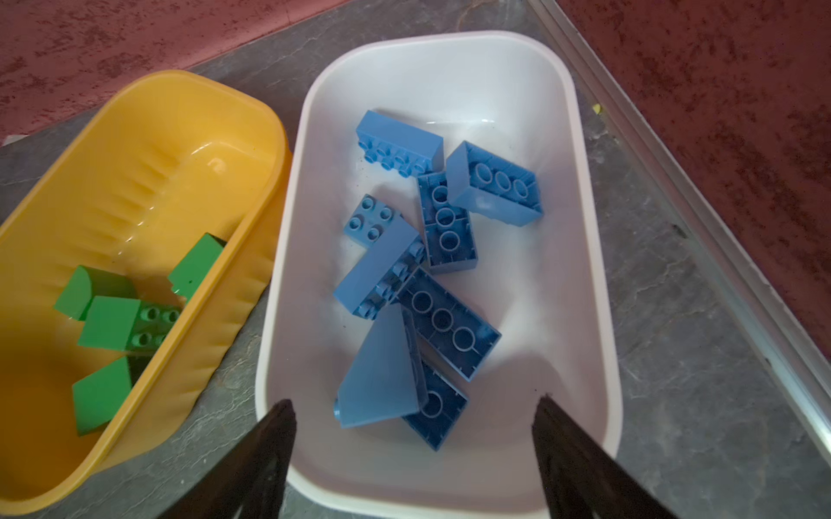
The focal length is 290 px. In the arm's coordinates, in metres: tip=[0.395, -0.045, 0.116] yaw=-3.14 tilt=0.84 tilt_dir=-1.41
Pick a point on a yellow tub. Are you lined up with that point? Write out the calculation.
Yellow tub: pixel (174, 168)
Spot straight below the gripper: (423, 403)
Gap right in the picture ≈ -0.226 m
Gap up in the picture ≈ 0.172 m
Picture right, in the arm's axes = (cos(yaw), sin(yaw)) = (cos(-3.14), sin(-3.14)) = (-1.000, -0.002)
Picture up, in the arm's axes = (-sin(yaw), cos(yaw)) = (0.002, -1.000)
Move = gap right × picture right + gap up × picture up = -0.226 × (-1.000, -0.002) + 0.172 × (0.002, -1.000) = (0.226, -0.172) m
Goal = tip + move = (0.395, -0.045) + (0.226, -0.172) = (0.621, -0.217) m
Length of the move = √(0.226² + (-0.172)²) = 0.284 m
Lined up (within 0.02 m)? 0.284 ≥ 0.02, so no
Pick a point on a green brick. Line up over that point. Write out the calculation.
Green brick: pixel (194, 265)
Spot straight below the gripper: (423, 403)
Gap right in the picture ≈ -0.159 m
Gap up in the picture ≈ 0.077 m
Picture right, in the arm's axes = (cos(yaw), sin(yaw)) = (cos(-3.14), sin(-3.14)) = (-1.000, -0.002)
Picture up, in the arm's axes = (-sin(yaw), cos(yaw)) = (0.002, -1.000)
Move = gap right × picture right + gap up × picture up = -0.159 × (-1.000, -0.002) + 0.077 × (0.002, -1.000) = (0.159, -0.077) m
Goal = tip + move = (0.395, -0.045) + (0.159, -0.077) = (0.554, -0.122) m
Length of the move = √(0.159² + (-0.077)²) = 0.177 m
Lined up before moving (within 0.02 m)? 0.177 ≥ 0.02, so no
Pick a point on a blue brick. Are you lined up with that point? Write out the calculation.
Blue brick: pixel (494, 188)
Spot straight below the gripper: (423, 403)
Gap right in the picture ≈ 0.044 m
Gap up in the picture ≈ 0.111 m
Picture right, in the arm's axes = (cos(yaw), sin(yaw)) = (cos(-3.14), sin(-3.14)) = (-1.000, -0.002)
Picture up, in the arm's axes = (-sin(yaw), cos(yaw)) = (0.002, -1.000)
Move = gap right × picture right + gap up × picture up = 0.044 × (-1.000, -0.002) + 0.111 × (0.002, -1.000) = (-0.044, -0.111) m
Goal = tip + move = (0.395, -0.045) + (-0.044, -0.111) = (0.351, -0.156) m
Length of the move = √((-0.044)² + (-0.111)²) = 0.119 m
Lined up (within 0.02 m)? 0.119 ≥ 0.02, so no
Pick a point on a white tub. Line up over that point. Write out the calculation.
White tub: pixel (480, 87)
Spot straight below the gripper: (423, 403)
Gap right in the picture ≈ 0.043 m
Gap up in the picture ≈ 0.194 m
Picture right, in the arm's axes = (cos(yaw), sin(yaw)) = (cos(-3.14), sin(-3.14)) = (-1.000, -0.002)
Picture up, in the arm's axes = (-sin(yaw), cos(yaw)) = (0.002, -1.000)
Move = gap right × picture right + gap up × picture up = 0.043 × (-1.000, -0.002) + 0.194 × (0.002, -1.000) = (-0.043, -0.194) m
Goal = tip + move = (0.395, -0.045) + (-0.043, -0.194) = (0.352, -0.239) m
Length of the move = √((-0.043)² + (-0.194)²) = 0.199 m
Lined up before moving (within 0.02 m)? 0.199 ≥ 0.02, so no
